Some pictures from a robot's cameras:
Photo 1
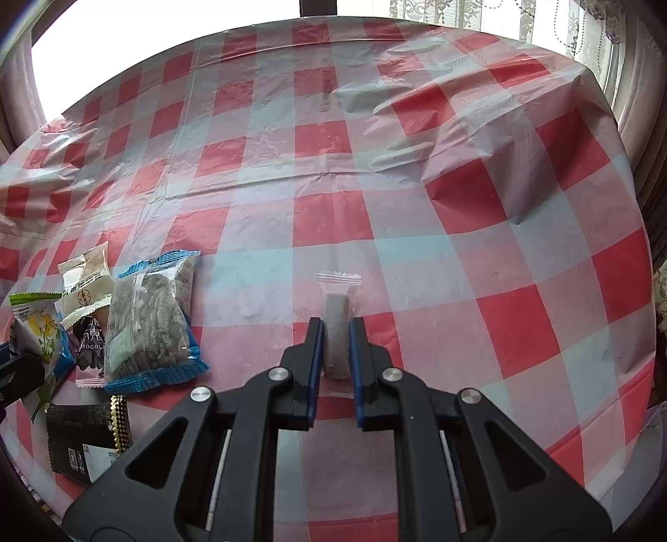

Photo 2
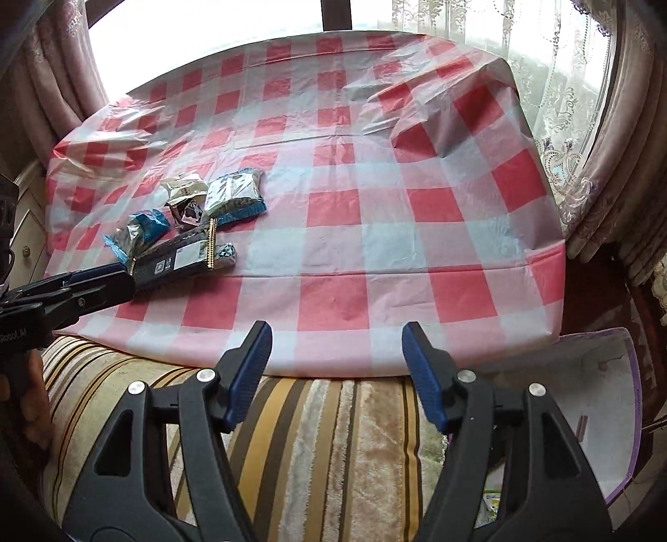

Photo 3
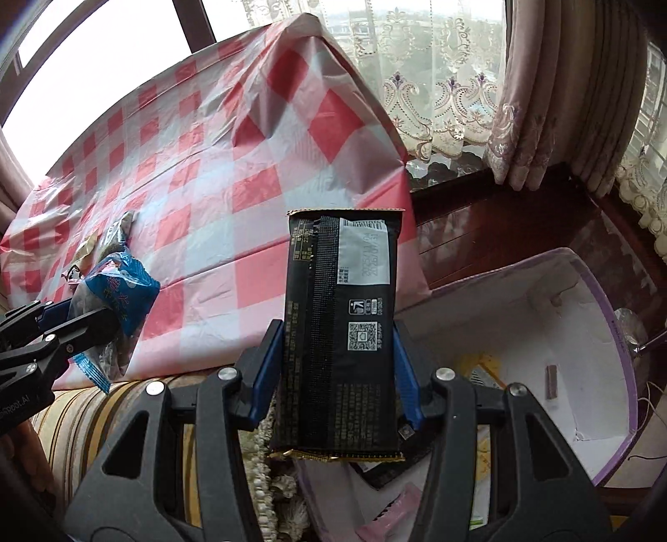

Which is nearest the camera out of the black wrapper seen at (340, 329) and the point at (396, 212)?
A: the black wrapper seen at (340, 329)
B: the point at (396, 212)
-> A
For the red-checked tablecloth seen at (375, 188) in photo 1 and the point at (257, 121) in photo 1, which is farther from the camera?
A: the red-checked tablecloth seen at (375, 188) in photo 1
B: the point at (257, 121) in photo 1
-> B
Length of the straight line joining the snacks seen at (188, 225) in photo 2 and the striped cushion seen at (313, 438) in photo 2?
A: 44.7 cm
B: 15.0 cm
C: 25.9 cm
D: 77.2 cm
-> C
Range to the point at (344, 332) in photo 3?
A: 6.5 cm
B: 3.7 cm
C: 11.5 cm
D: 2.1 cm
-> C
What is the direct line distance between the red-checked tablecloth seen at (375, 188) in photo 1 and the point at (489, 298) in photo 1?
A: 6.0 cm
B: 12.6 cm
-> B
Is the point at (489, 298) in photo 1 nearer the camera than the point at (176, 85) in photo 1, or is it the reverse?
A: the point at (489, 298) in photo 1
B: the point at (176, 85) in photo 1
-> A
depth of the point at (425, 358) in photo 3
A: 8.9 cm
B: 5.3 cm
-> A
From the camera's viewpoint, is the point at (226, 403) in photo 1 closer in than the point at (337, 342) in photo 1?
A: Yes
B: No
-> A
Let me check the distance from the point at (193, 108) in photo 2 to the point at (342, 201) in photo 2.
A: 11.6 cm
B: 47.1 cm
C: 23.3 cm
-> B
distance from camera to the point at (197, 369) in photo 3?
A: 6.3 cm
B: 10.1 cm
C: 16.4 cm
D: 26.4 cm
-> C
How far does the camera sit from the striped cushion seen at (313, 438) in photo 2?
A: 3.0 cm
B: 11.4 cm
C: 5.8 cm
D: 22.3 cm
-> B
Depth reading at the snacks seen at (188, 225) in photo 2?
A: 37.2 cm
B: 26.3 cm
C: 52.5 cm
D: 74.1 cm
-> B
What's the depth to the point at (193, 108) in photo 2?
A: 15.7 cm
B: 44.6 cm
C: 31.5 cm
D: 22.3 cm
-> B
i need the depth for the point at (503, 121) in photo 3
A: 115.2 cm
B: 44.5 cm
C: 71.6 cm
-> C
